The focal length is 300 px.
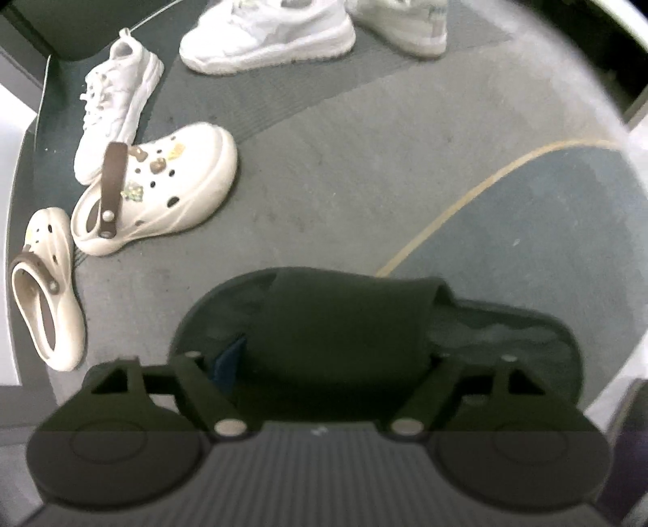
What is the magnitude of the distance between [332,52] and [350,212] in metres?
0.25

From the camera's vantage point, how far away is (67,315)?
0.28 metres

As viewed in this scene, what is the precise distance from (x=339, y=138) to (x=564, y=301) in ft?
1.03

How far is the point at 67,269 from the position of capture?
31.8 centimetres

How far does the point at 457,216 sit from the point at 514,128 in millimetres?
165

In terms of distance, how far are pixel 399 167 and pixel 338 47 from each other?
0.678ft

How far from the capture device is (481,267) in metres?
0.27

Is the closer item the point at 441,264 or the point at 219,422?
the point at 219,422

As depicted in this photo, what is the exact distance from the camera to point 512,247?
0.878 feet

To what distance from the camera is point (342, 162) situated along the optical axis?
31.1 centimetres

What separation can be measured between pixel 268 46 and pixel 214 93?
106 mm

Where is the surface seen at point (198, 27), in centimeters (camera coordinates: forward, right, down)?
(33.1, -19.6, -38.8)

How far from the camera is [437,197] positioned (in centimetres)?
28.9

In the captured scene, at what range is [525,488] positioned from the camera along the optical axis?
0.112 ft

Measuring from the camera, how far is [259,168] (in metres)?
0.32

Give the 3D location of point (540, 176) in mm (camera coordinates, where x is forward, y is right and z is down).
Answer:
(277, 264, -113)

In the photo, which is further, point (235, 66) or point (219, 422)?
point (235, 66)

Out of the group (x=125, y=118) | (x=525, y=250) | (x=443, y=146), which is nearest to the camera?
(x=525, y=250)

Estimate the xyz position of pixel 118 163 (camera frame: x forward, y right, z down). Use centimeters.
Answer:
(24.1, -20.8, -10.9)

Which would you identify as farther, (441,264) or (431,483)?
(441,264)

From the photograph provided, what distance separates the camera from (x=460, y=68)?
0.32 meters

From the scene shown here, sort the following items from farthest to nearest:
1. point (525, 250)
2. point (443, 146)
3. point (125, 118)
point (125, 118) → point (443, 146) → point (525, 250)

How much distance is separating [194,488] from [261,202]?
29.7 centimetres
